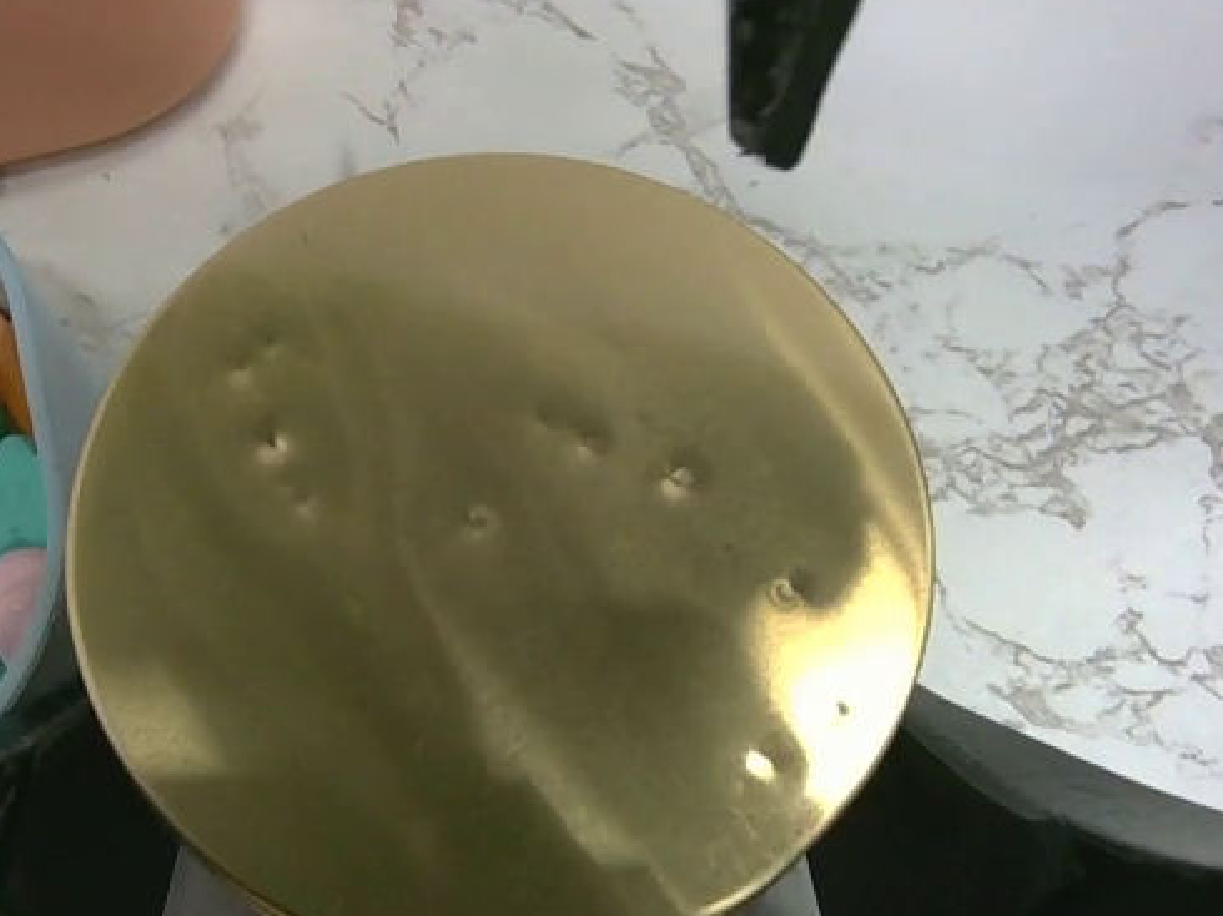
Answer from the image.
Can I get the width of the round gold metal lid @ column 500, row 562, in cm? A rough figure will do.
about 8 centimeters
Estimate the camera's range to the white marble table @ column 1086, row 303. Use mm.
about 178 millimeters
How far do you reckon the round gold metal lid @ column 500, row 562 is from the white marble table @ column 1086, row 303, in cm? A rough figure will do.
about 15 centimeters
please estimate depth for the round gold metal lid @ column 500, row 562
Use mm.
about 88 millimeters
